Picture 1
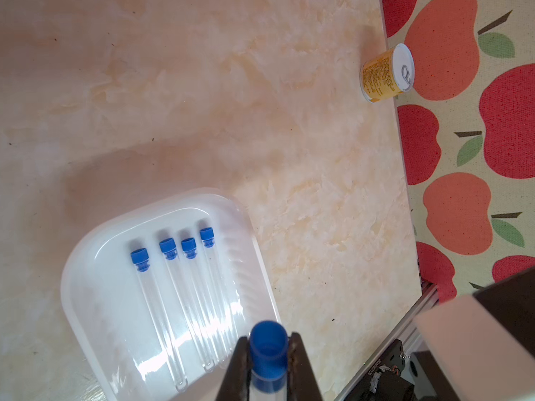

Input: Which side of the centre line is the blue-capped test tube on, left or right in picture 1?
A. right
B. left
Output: B.
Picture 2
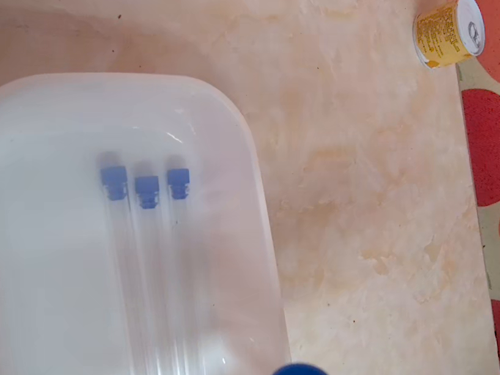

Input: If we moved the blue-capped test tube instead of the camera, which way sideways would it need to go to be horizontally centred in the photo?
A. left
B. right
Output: B.
